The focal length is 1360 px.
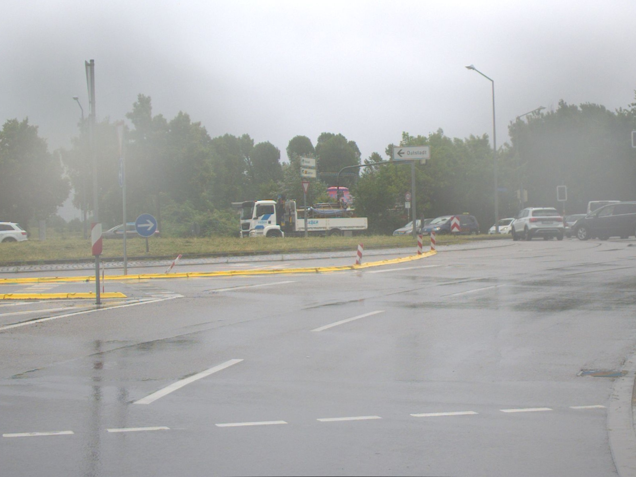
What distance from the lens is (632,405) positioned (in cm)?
1074

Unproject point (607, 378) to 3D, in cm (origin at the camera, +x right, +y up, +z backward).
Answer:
(263, -126, -1239)

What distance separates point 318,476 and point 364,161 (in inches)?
1508

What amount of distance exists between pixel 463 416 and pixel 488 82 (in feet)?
118

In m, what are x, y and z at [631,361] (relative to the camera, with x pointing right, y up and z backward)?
(3.10, -1.20, -13.46)

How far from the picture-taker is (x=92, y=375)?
20.8 meters

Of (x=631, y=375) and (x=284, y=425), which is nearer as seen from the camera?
(x=284, y=425)

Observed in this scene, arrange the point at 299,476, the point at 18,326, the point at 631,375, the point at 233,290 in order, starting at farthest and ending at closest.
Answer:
the point at 233,290 → the point at 18,326 → the point at 631,375 → the point at 299,476

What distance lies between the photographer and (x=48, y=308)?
2074 cm

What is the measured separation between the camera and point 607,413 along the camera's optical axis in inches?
400

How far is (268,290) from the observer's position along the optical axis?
76.7 ft

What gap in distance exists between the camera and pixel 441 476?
25.8 ft

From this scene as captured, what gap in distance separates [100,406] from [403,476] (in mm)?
13584

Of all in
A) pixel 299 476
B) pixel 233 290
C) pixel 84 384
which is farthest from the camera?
pixel 233 290

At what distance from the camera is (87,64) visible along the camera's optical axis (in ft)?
68.4

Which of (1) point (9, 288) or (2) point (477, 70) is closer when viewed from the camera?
(1) point (9, 288)

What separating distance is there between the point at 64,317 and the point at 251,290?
5.47 m

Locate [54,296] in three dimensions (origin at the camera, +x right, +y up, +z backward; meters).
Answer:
(-4.25, -0.93, -22.00)

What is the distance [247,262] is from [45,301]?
38.8ft

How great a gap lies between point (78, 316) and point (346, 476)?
1138cm

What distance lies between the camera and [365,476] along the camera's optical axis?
312 inches

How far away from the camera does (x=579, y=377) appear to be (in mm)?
12203

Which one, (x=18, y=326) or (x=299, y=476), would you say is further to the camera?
(x=18, y=326)
